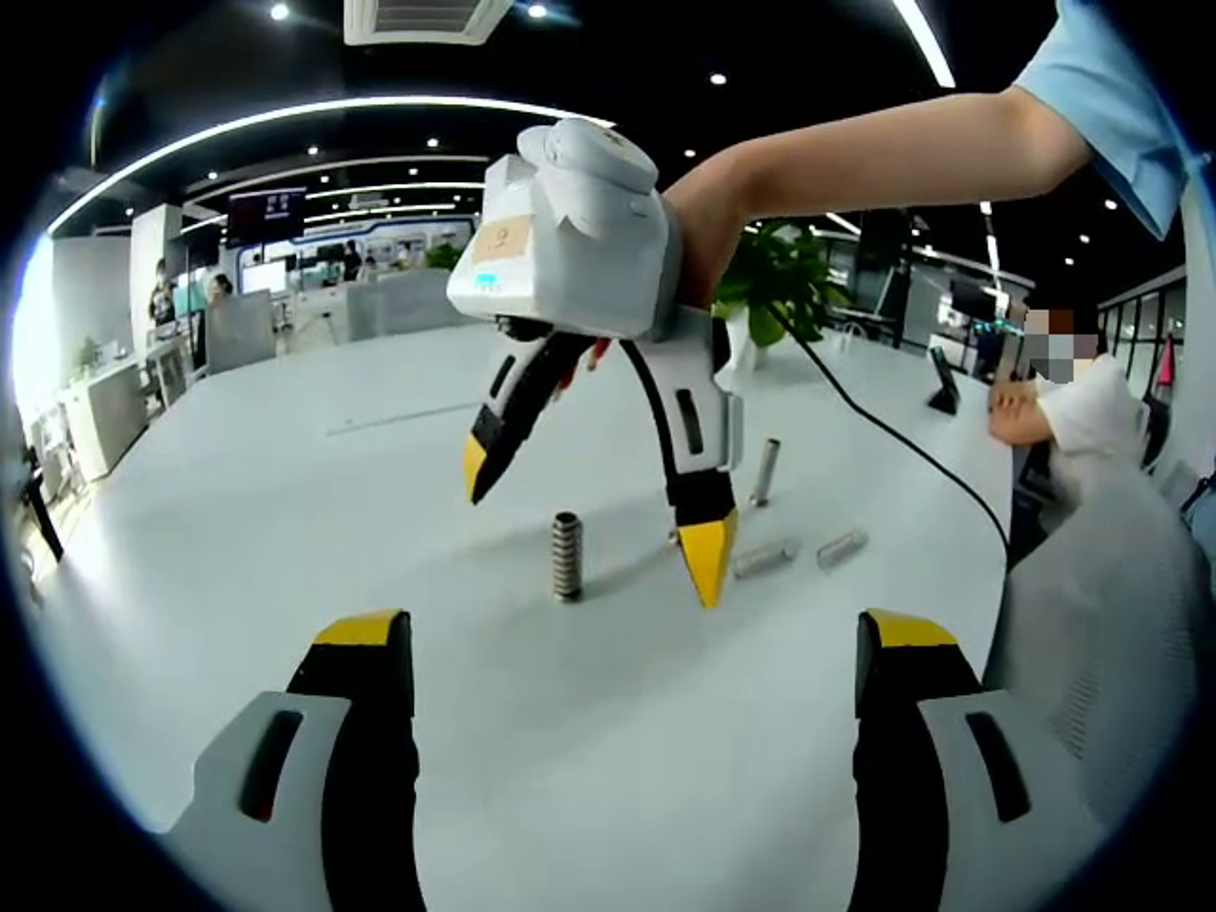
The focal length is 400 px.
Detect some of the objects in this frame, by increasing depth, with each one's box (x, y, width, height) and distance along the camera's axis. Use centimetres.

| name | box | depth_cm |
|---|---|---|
| silver metal cylinder | [551, 511, 32, 91] | 20.1 |
| silver metal cylinder | [733, 538, 69, 42] | 24.6 |
| silver metal cylinder | [817, 528, 51, 42] | 25.8 |
| silver metal cylinder | [749, 439, 32, 68] | 32.4 |
| green potted plant | [714, 220, 135, 149] | 60.0 |
| black smartphone | [927, 346, 33, 68] | 69.7 |
| gray office chair | [348, 270, 121, 72] | 96.0 |
| black display screen | [857, 209, 55, 63] | 141.6 |

